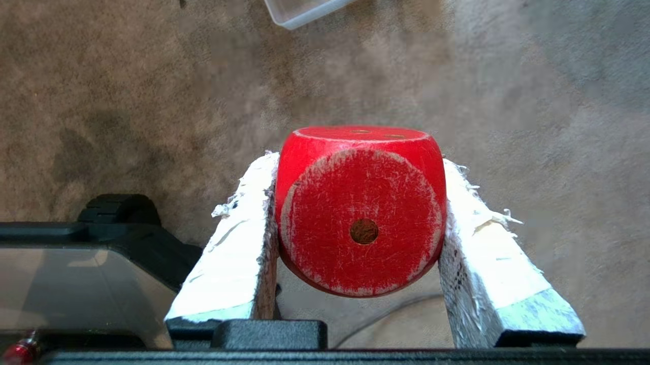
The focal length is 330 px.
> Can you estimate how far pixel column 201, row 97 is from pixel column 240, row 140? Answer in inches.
~3.7 inches
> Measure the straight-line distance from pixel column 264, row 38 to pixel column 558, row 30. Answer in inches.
~18.5 inches
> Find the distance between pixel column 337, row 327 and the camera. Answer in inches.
~25.1 inches
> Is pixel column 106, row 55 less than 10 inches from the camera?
No
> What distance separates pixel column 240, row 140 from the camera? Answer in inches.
~21.8 inches
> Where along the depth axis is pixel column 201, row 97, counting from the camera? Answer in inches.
~21.2 inches
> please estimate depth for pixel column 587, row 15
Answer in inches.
~20.0 inches
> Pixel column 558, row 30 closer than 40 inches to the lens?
Yes
